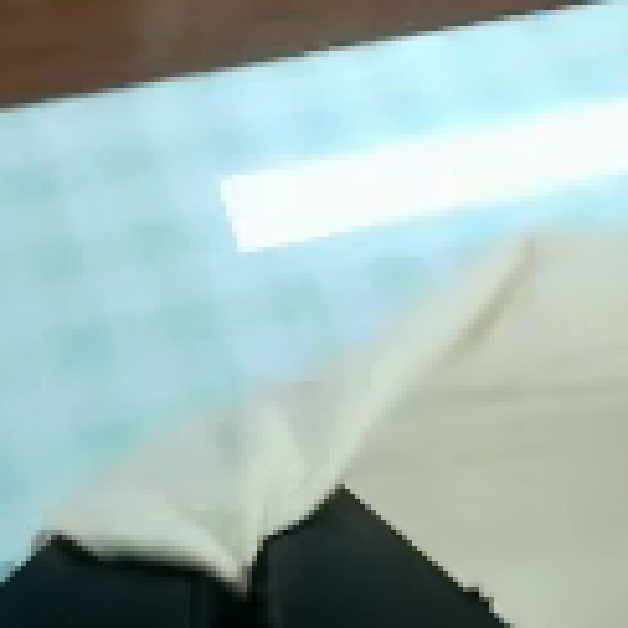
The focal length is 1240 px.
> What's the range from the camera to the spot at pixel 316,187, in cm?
Roughly 92.8 cm
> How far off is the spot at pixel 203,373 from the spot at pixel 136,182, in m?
Roughly 0.173 m
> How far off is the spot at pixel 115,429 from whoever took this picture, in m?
Roughly 0.792 m
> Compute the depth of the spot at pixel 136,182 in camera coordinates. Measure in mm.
Roughly 912 mm
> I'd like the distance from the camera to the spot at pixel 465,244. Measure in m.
Roughly 0.914 m
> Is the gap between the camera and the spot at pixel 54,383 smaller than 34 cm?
No
